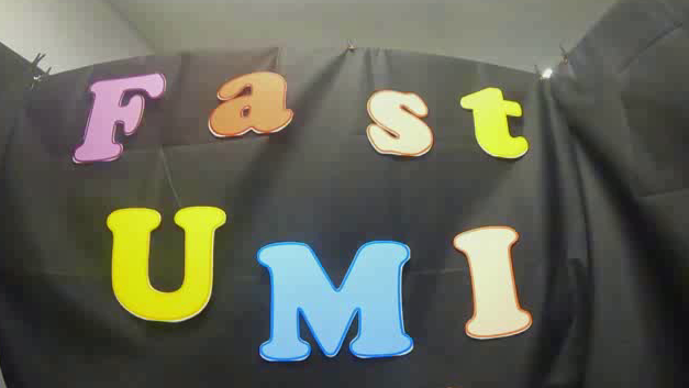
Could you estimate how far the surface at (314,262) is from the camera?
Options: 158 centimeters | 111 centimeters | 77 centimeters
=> 77 centimeters
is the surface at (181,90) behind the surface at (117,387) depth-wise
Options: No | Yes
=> Yes
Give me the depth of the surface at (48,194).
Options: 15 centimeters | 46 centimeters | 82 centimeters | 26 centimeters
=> 82 centimeters
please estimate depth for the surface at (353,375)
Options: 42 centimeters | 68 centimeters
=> 68 centimeters
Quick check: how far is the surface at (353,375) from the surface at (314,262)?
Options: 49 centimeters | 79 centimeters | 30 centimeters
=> 30 centimeters
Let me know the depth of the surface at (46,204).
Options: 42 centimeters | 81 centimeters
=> 81 centimeters
